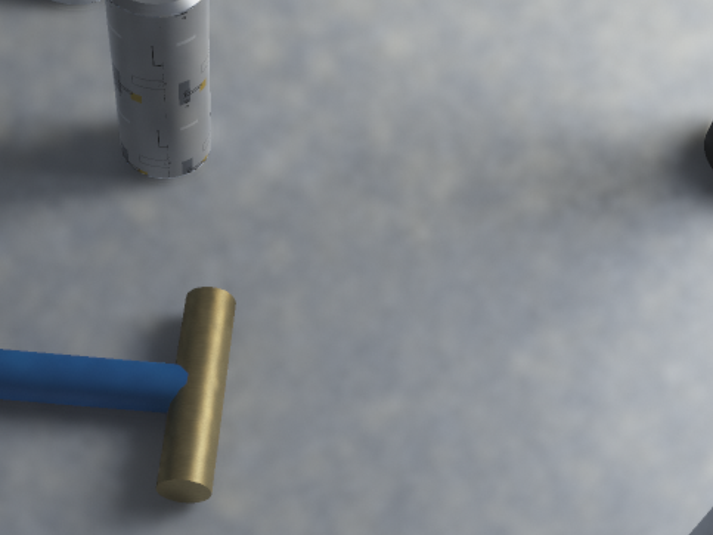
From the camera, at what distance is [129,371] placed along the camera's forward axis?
1.848ft

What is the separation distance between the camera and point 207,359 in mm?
571

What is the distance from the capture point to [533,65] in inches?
29.65

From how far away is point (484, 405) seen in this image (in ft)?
1.97

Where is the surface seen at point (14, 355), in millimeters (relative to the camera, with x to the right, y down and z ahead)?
(-171, 44, 564)

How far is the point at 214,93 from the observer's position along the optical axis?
711 mm

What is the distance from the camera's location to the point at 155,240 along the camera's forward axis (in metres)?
0.64

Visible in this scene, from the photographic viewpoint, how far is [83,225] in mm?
643

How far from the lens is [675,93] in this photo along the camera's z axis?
75.1 cm

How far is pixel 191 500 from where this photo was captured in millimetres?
551
